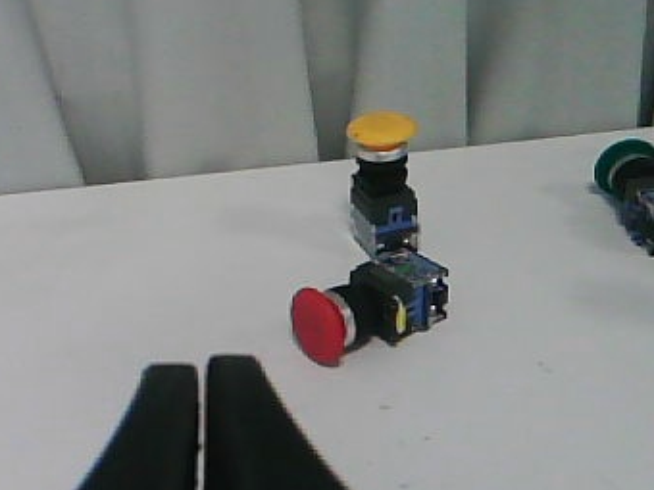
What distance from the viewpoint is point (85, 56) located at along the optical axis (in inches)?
24.83

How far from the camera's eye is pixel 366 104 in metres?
0.654

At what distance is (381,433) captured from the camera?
424 mm

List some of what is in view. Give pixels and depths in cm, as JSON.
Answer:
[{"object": "red button", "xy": [364, 316], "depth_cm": 46.1}, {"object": "upright yellow button", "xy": [383, 175], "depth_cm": 53.2}]

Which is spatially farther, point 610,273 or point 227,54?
point 227,54

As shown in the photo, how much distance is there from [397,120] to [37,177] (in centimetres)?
27.6

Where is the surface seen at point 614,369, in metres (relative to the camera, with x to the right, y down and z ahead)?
(0.131, 0.057, 0.458)

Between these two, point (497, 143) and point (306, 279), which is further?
point (497, 143)

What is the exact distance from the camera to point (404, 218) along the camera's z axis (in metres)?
0.542

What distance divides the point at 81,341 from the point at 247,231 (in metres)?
0.138

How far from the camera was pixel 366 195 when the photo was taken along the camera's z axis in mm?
541

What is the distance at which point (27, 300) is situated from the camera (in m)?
0.535

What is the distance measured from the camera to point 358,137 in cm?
52.0

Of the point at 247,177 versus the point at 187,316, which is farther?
the point at 247,177

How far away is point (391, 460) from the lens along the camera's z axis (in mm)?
410

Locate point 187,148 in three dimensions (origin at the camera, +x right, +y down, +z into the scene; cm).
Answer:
(-9.8, -6.8, 66.0)

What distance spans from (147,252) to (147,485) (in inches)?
19.63

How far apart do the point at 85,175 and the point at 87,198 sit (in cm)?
3.7
